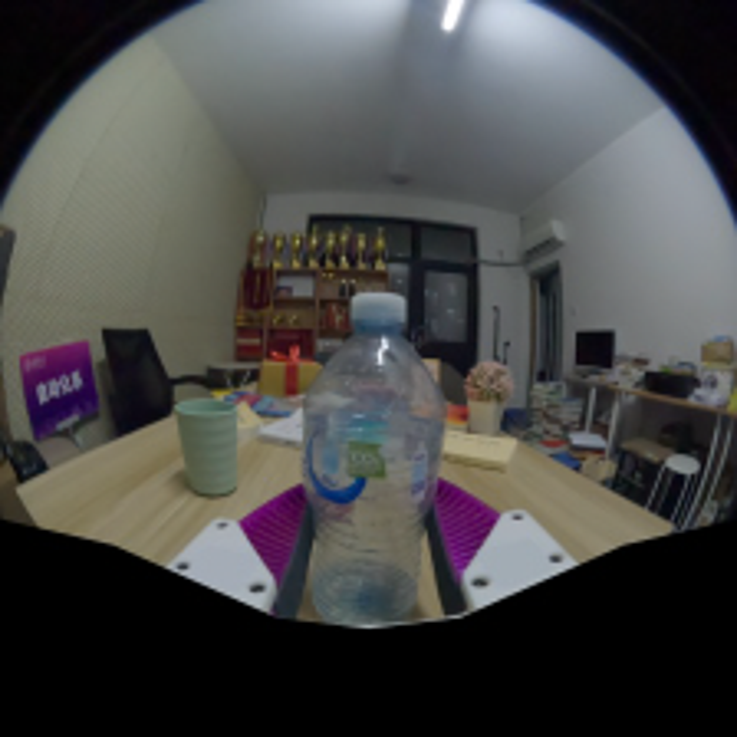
Point (146, 495) is how far from the camera?
approximately 0.25 m

Estimate depth: point (356, 235).
approximately 3.43 m

Depth to the shelf located at (304, 297), please.
approximately 3.38 m

